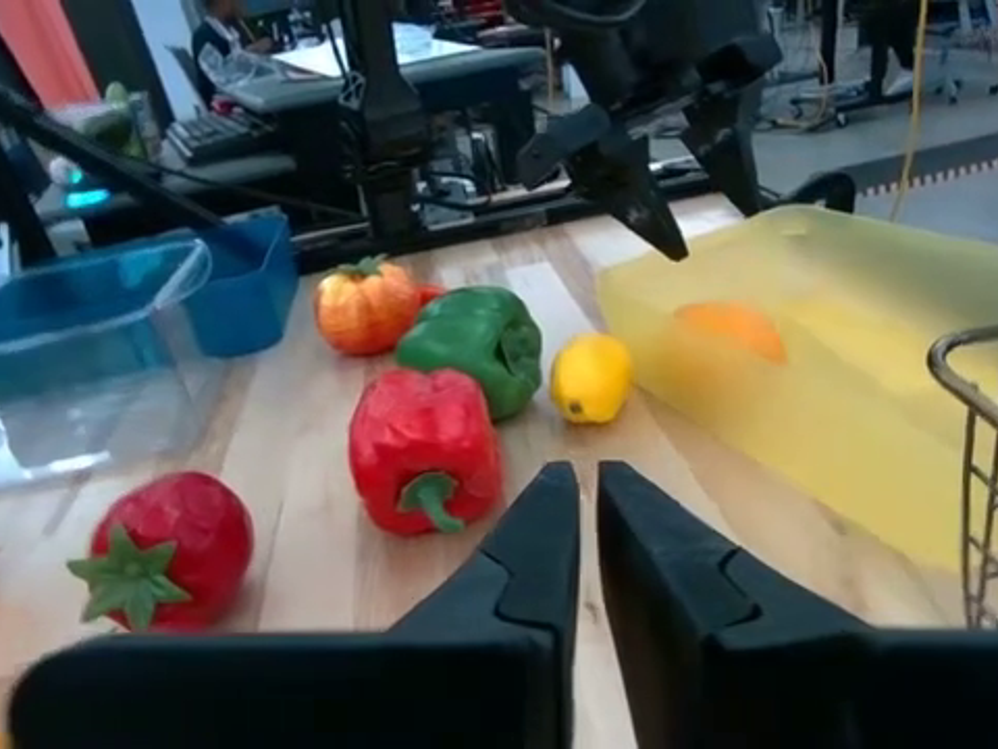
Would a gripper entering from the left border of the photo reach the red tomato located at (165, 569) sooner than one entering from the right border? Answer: yes
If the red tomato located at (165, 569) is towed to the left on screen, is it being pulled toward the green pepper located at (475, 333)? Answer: no
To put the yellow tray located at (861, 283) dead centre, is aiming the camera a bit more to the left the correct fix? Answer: no
